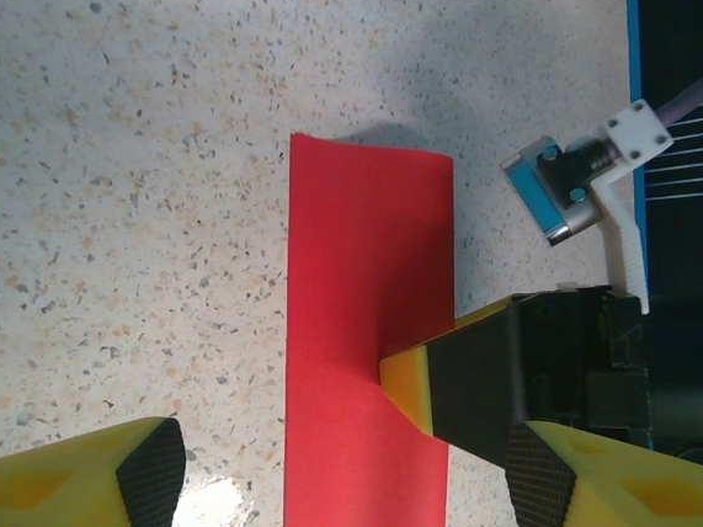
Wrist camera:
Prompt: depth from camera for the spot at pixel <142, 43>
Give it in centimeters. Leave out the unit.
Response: 15.0

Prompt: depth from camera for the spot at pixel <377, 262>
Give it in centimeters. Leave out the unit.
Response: 22.3

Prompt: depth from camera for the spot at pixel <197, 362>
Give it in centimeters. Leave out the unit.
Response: 16.1

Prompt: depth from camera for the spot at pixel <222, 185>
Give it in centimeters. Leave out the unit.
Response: 17.0

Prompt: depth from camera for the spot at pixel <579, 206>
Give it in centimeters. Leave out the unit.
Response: 18.6

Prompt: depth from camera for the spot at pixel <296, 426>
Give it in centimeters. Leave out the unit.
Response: 19.2

